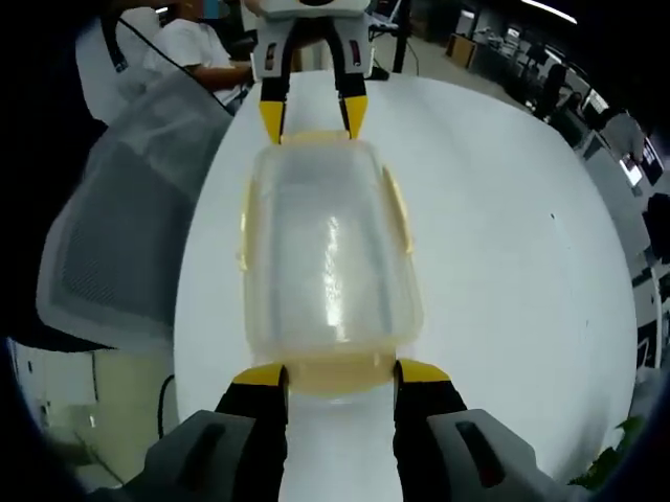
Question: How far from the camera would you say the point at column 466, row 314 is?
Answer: roughly 0.199 meters

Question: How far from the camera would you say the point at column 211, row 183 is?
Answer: roughly 0.269 meters

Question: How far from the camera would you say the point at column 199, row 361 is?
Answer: roughly 0.179 meters

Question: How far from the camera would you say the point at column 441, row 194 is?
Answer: roughly 0.261 meters

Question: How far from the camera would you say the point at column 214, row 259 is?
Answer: roughly 0.223 meters

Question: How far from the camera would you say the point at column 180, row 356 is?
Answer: roughly 0.179 meters

